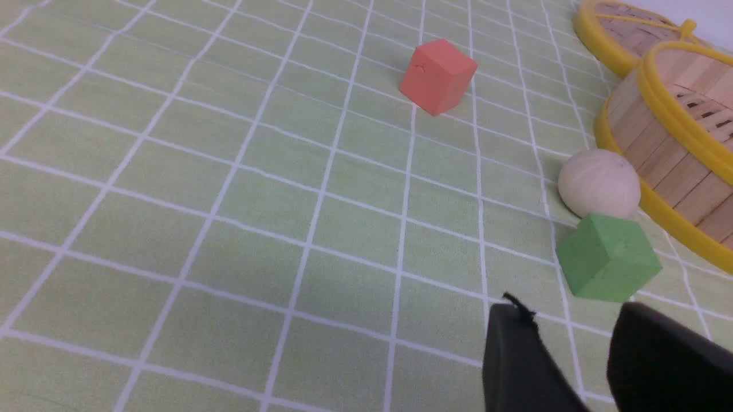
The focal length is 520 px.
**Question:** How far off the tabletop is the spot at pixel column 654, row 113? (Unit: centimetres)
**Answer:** 5.1 centimetres.

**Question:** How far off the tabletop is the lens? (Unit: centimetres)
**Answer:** 19.6 centimetres.

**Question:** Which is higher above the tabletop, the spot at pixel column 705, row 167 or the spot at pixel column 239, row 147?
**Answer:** The spot at pixel column 705, row 167.

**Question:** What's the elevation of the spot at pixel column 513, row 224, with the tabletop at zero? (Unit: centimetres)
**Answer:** 0.0 centimetres.

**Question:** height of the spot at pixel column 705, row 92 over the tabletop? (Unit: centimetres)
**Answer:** 2.9 centimetres.

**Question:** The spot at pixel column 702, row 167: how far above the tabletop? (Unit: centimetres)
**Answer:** 4.9 centimetres.

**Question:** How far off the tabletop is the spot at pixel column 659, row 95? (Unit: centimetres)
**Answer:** 6.1 centimetres.

